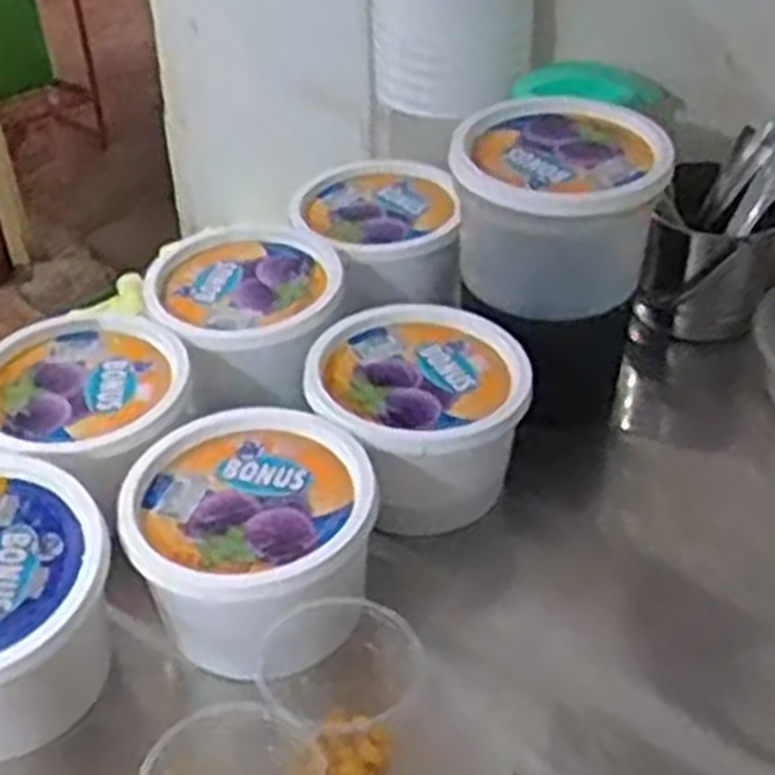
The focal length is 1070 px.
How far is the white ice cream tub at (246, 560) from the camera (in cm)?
75.6
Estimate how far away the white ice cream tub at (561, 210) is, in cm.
90.4
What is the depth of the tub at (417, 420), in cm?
86.8
